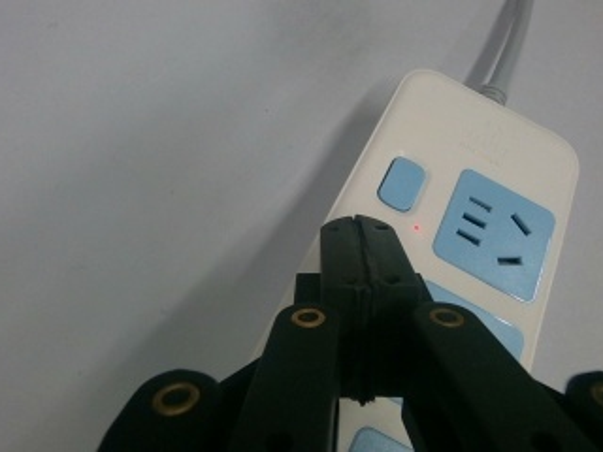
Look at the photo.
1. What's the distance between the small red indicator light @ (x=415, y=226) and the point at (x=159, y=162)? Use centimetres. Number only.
9.3
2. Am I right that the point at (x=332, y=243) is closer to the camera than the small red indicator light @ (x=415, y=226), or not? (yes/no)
Yes.
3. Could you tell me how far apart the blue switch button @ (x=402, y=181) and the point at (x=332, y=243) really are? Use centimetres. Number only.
4.7
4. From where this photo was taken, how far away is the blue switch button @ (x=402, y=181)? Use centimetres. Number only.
12.7
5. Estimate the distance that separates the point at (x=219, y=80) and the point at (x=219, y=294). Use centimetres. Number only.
8.7
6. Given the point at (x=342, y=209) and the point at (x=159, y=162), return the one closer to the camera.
point at (x=342, y=209)
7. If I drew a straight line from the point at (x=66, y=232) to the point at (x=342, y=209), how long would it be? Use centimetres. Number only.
9.1
